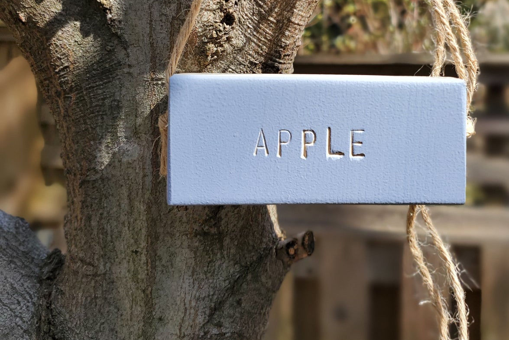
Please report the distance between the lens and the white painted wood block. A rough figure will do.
around 393mm

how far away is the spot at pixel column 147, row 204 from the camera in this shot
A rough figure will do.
around 429mm

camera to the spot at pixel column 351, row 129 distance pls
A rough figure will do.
around 394mm

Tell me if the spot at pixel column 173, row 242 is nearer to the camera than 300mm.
no

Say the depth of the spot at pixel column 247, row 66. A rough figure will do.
around 434mm

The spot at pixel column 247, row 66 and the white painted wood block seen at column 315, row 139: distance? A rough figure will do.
around 66mm

